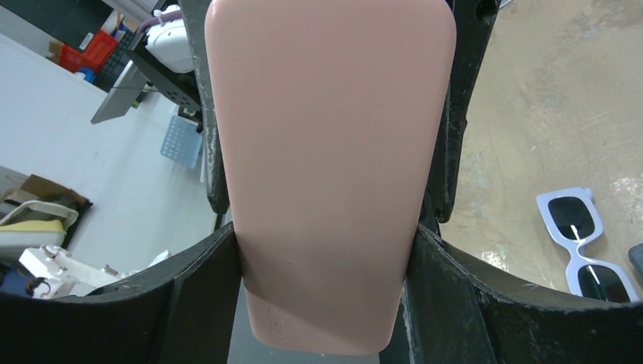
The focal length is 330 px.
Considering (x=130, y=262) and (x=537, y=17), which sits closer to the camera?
(x=537, y=17)

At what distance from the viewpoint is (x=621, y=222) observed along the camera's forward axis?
0.317 metres

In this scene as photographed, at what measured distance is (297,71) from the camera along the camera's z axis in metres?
0.095

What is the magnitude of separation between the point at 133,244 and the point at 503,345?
248.1cm

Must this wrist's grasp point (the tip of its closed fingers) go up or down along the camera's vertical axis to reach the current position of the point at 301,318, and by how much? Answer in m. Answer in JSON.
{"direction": "down", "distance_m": 0.031}

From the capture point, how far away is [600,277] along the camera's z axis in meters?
0.292

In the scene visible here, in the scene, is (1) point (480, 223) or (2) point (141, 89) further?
(2) point (141, 89)

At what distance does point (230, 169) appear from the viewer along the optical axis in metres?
0.112

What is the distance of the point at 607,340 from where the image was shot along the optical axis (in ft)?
0.148

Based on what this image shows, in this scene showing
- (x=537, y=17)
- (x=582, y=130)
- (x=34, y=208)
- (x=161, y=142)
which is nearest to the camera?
(x=582, y=130)

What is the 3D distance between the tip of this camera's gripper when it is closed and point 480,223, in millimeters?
334

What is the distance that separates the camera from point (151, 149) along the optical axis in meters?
2.525

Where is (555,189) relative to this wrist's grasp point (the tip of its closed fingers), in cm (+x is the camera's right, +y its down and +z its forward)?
(26.2, -2.3, 22.4)

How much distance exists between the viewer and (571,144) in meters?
0.381

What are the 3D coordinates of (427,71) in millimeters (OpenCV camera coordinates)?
(28, -33, 94)

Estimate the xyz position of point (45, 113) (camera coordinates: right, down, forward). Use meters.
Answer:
(-1.873, -0.487, 2.160)

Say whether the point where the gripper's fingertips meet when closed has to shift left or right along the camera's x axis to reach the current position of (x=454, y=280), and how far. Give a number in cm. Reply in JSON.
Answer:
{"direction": "right", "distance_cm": 3.7}

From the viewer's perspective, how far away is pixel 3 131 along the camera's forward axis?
1.972 m

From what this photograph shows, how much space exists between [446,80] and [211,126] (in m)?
0.090

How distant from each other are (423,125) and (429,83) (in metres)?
0.013

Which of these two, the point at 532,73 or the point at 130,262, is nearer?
the point at 532,73

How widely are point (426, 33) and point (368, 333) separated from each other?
0.388 ft

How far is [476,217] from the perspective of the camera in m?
0.424

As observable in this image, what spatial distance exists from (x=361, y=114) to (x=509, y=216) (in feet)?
1.200

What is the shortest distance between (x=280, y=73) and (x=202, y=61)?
0.053 m

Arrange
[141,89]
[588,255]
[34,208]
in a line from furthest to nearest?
1. [34,208]
2. [141,89]
3. [588,255]

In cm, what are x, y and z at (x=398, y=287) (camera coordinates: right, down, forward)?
(2.8, 4.0, 13.1)
